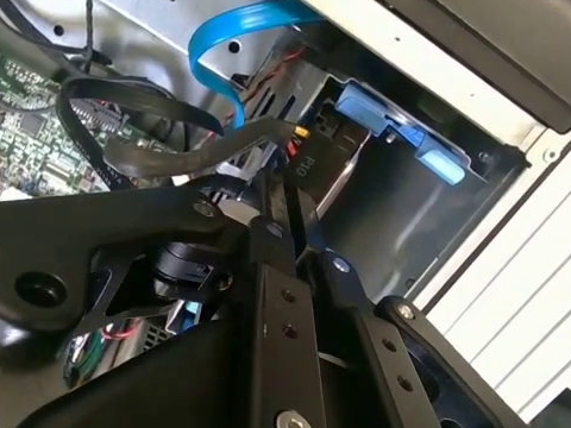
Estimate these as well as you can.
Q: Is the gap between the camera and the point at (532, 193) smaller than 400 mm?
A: Yep
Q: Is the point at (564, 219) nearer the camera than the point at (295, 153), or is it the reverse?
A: The point at (295, 153)
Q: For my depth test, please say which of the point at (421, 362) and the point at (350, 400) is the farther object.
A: The point at (421, 362)
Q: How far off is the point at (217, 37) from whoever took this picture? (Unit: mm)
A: About 135 mm
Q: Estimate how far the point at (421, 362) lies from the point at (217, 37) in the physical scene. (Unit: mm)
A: About 102 mm
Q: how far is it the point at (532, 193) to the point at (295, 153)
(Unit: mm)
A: About 77 mm
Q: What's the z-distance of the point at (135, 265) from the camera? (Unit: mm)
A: About 108 mm
